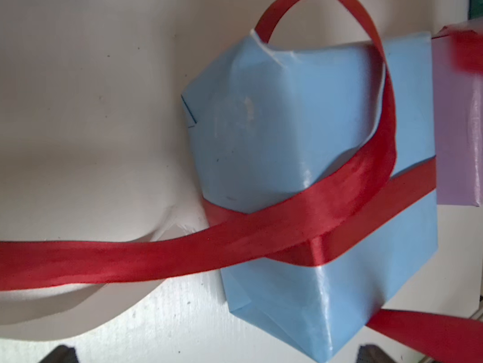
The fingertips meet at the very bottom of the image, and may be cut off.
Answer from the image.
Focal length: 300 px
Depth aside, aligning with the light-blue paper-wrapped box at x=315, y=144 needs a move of 4 cm right and 5 cm up.
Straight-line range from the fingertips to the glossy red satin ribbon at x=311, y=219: 6 cm.
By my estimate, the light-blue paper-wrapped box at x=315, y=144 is 12 cm from the camera.
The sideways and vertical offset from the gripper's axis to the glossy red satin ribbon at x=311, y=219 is 4 cm right and 2 cm up.
